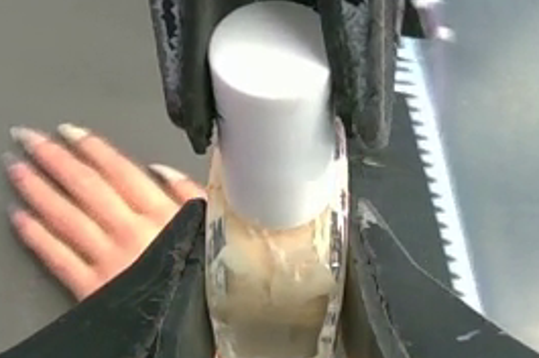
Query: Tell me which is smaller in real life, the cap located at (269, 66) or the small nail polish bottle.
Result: cap
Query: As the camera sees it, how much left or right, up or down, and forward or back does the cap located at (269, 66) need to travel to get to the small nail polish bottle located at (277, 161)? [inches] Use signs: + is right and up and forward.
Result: 0.0, -0.5, 0.3
